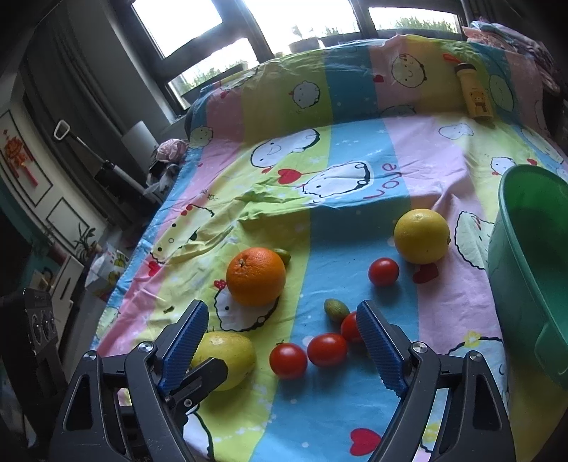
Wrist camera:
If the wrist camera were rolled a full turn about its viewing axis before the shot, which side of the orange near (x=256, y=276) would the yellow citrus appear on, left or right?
Right.
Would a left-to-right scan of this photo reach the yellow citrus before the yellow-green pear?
No.
